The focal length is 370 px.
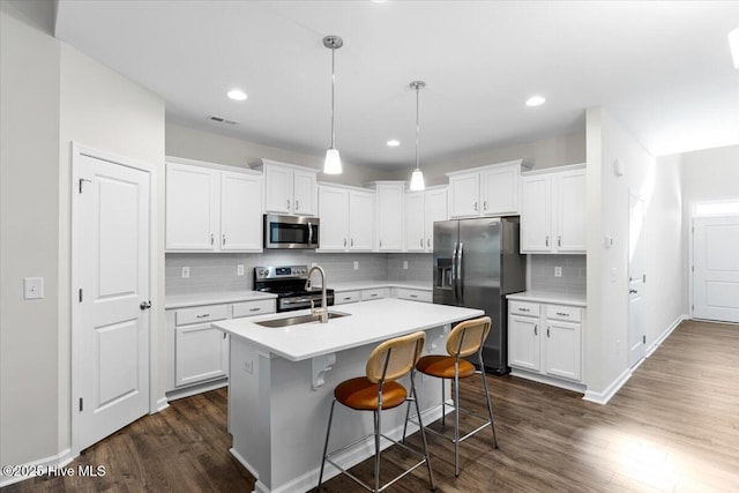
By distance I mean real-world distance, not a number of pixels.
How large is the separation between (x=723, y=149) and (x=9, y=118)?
386 inches

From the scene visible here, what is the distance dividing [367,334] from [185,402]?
2.28 meters

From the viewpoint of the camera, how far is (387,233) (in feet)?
18.6

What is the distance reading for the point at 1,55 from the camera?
2.22 metres

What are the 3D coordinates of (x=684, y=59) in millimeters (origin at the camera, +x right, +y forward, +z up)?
(2167, 2578, 1288)

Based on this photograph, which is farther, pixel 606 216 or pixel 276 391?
pixel 606 216

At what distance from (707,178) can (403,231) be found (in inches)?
238

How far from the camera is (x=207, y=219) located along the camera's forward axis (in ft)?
12.8

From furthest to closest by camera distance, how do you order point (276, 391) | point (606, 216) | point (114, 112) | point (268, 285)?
point (268, 285) > point (606, 216) > point (114, 112) > point (276, 391)

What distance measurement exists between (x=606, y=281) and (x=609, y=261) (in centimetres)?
20

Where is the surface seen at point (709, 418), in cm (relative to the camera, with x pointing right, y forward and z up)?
(289, 318, -146)

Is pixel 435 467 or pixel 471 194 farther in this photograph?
pixel 471 194

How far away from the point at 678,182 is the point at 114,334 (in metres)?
8.81

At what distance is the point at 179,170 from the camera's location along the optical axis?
3.71 m

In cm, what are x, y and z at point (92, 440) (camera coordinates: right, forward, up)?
(-195, 264, -137)

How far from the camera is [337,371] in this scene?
2432 mm

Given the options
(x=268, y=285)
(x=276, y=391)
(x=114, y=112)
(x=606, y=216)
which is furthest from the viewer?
(x=268, y=285)

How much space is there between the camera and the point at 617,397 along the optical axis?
361cm

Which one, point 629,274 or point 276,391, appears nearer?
point 276,391

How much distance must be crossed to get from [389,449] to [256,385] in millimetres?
1095

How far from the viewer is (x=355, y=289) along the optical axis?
503 cm

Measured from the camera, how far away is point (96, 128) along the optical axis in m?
2.70

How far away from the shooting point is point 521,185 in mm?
4348
